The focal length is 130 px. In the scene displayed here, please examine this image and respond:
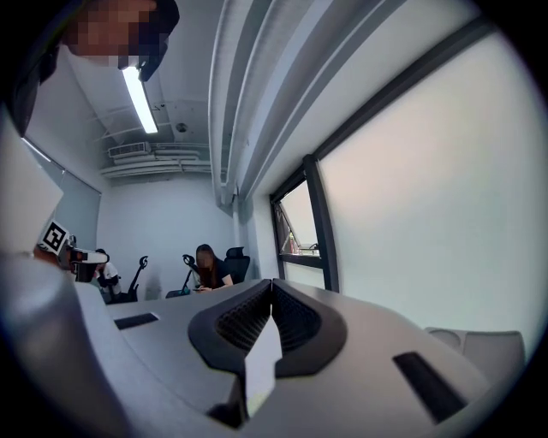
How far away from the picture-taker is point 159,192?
2199mm

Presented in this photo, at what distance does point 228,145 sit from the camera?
2.438 m

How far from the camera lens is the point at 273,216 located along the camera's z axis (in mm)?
1836

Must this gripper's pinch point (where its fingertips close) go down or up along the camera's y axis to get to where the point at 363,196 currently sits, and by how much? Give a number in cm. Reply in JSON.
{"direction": "up", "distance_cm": 18.3}

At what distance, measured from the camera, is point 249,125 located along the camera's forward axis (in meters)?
0.860

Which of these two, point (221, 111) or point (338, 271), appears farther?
point (338, 271)

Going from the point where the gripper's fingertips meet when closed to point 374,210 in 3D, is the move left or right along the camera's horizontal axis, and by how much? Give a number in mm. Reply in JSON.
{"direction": "right", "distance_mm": 589}

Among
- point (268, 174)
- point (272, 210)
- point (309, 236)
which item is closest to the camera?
point (268, 174)

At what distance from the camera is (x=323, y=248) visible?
93.7cm

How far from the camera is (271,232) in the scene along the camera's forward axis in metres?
1.792

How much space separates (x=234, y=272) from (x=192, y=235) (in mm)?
1395

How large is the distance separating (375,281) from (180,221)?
9.883 feet

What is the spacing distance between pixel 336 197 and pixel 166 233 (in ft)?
9.525

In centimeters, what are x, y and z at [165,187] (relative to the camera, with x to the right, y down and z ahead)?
(-233.0, -63.3, 226.5)

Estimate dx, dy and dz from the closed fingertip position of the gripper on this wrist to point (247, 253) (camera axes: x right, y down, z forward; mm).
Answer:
(-487, 607, 2160)

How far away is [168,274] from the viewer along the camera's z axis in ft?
6.478

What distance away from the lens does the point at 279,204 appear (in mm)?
1841

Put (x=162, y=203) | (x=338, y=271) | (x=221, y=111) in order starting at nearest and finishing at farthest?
(x=221, y=111) → (x=338, y=271) → (x=162, y=203)

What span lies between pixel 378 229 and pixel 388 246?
11.0 centimetres

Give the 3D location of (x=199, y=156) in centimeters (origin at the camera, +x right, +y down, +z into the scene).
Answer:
(-151.8, -123.5, 225.8)

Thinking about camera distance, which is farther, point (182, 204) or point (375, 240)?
point (182, 204)

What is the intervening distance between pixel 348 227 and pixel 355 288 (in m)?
0.440

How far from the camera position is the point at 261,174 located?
4.641ft

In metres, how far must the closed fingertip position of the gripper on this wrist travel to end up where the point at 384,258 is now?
0.811

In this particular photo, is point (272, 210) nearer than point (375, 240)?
No

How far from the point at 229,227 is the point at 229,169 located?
148.0 centimetres

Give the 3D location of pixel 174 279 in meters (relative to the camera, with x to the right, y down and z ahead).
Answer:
(-1.939, 1.205, 1.999)
